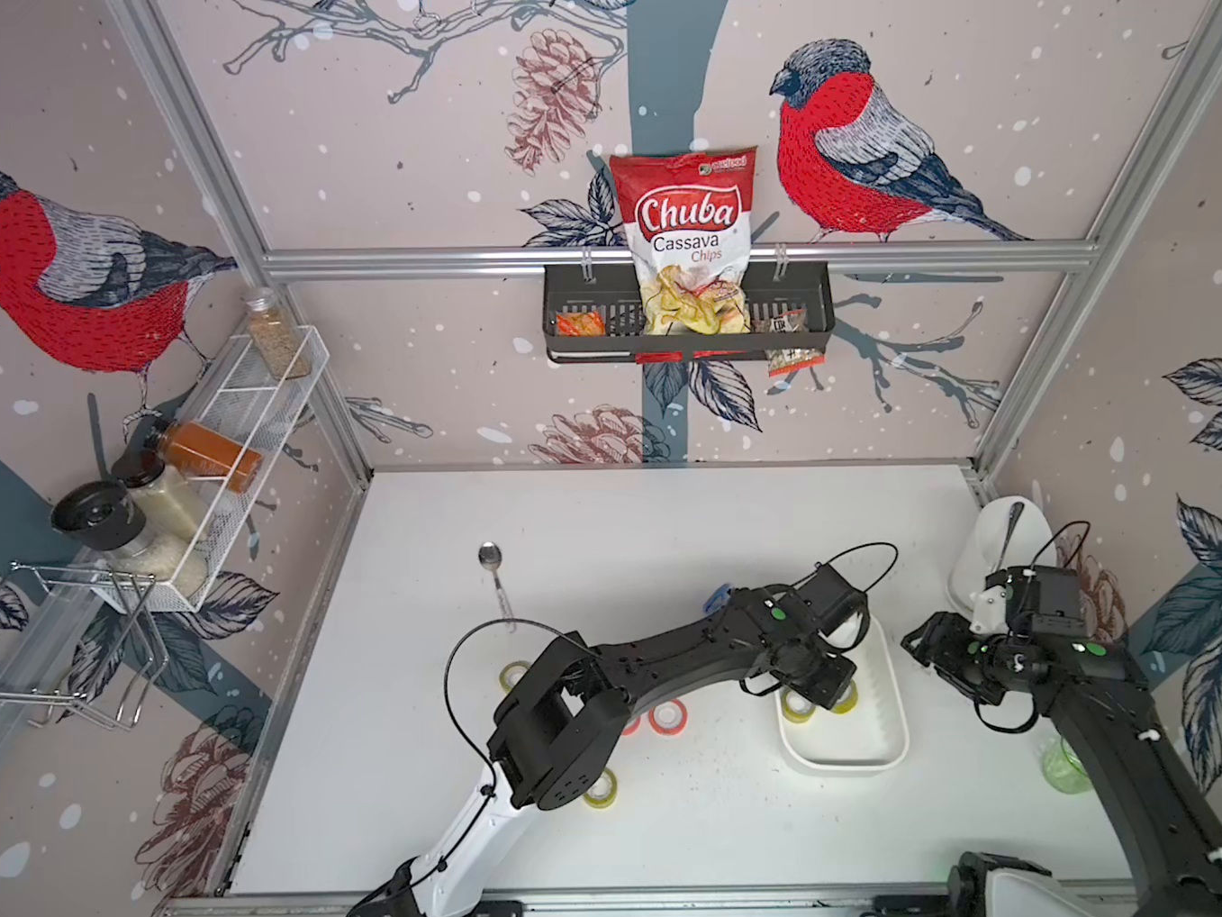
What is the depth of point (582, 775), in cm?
52.9
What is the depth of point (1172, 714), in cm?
84.2
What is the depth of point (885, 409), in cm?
121.0
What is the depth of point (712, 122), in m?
0.84
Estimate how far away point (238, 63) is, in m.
0.78
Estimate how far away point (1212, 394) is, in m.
0.77
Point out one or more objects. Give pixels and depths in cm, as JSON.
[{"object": "Chuba cassava chips bag", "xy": [687, 213], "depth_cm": 81.8}, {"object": "red tape roll", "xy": [672, 718], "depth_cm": 91.0}, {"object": "white wire spice rack", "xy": [221, 447], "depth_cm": 74.2}, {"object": "Hello Kitty metal spoon", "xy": [490, 553], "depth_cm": 109.2}, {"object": "glass grain spice jar", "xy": [285, 349], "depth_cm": 86.7}, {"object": "orange spice bottle", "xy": [201, 450], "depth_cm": 72.8}]
